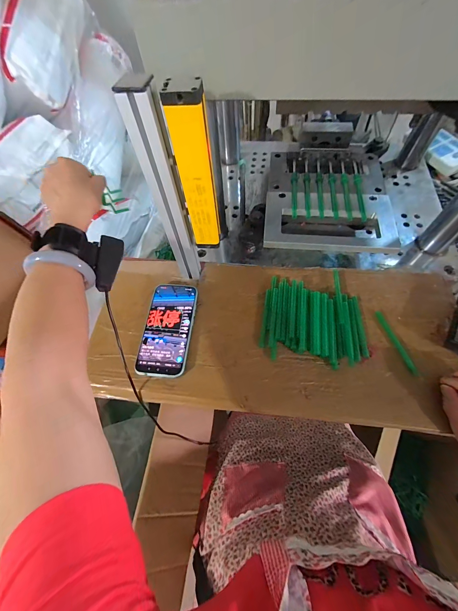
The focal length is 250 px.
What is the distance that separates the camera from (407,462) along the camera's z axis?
3.348 ft

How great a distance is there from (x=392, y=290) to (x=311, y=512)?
37.3cm

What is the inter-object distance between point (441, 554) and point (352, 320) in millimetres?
1155

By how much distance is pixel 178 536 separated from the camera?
473 mm

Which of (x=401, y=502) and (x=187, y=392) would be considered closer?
(x=187, y=392)

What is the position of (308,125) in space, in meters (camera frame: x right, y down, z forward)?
(0.163, -0.370, 0.513)

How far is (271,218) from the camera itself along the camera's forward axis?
0.452m

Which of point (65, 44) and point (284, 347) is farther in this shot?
point (65, 44)

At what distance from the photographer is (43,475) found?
17.8 cm

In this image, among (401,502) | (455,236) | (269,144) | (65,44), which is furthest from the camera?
(401,502)

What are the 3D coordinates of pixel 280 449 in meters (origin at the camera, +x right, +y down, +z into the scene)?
(0.121, 0.341, 0.593)

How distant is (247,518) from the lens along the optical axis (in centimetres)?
40.6

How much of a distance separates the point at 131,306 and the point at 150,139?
0.882 ft

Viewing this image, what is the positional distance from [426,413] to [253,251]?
1.208 ft

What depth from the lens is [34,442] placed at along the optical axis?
0.186 m

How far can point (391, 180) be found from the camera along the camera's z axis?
0.561 metres

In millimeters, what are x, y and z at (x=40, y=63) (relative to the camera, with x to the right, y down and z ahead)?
(-561, -721, 745)

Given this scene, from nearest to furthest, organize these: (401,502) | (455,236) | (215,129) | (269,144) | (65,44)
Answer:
(215,129), (455,236), (269,144), (65,44), (401,502)

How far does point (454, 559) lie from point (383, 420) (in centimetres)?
108.9

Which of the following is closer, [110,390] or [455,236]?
[110,390]

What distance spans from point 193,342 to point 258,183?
1.348ft

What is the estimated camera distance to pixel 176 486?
49.9 centimetres

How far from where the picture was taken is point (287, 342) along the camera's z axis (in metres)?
0.387
